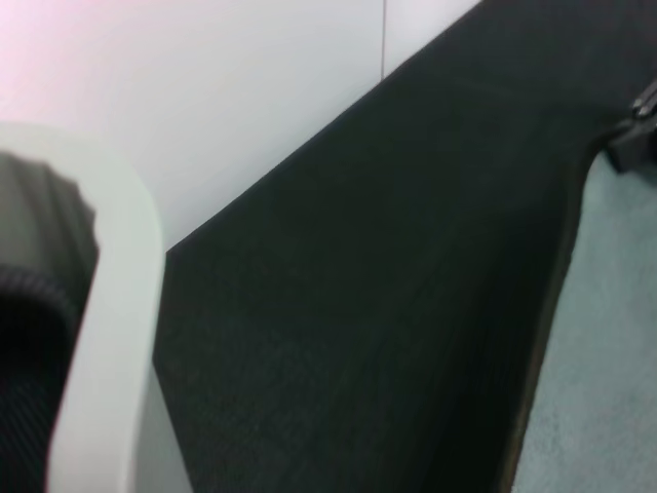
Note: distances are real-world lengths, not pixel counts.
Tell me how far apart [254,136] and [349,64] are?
0.112m

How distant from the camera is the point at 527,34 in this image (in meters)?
0.592

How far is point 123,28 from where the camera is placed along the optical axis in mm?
308

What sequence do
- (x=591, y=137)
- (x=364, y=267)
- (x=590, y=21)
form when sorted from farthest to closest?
(x=590, y=21) > (x=591, y=137) > (x=364, y=267)

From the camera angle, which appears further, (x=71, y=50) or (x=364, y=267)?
(x=364, y=267)

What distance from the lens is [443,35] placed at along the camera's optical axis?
0.590 meters

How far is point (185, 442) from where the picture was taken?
29.1cm

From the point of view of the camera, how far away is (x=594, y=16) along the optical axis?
0.615 m

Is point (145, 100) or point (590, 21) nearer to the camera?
point (145, 100)

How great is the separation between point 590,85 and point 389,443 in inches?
14.71

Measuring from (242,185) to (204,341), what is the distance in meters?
0.133

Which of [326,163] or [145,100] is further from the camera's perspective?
[326,163]

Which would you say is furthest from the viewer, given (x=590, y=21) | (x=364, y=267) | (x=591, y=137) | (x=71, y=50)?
(x=590, y=21)

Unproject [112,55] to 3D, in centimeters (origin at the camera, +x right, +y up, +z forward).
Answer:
(-10.2, 9.4, 30.7)

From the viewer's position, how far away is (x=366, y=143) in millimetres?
468

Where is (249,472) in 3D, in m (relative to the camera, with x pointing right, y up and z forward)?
(-0.032, -0.100, 0.281)

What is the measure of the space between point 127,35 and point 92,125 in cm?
4.8

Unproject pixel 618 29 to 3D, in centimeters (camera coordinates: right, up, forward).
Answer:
(28.0, 20.8, 59.5)

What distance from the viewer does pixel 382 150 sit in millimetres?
461

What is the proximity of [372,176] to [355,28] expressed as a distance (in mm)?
117

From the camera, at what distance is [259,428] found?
0.976ft

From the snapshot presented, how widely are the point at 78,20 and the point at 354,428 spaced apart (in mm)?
227

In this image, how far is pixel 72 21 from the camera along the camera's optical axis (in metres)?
0.283
